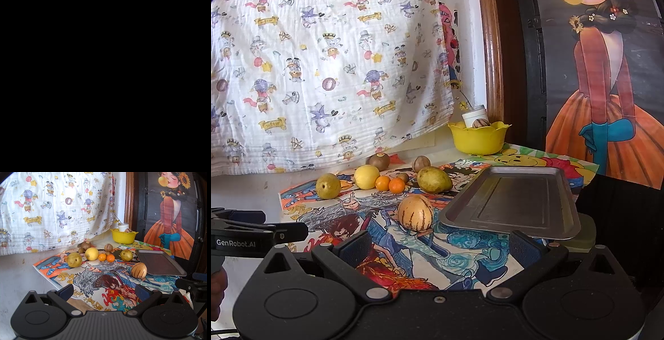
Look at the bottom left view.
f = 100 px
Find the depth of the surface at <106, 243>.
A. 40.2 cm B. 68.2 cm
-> B.
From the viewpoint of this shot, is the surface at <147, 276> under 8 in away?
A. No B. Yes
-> A.
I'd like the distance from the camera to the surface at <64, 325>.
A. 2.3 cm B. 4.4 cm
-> B.
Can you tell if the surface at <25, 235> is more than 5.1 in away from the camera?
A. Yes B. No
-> A.
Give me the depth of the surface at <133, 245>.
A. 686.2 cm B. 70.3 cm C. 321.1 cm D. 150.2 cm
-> B.
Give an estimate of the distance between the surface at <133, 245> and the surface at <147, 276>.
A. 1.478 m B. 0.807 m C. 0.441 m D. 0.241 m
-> C.
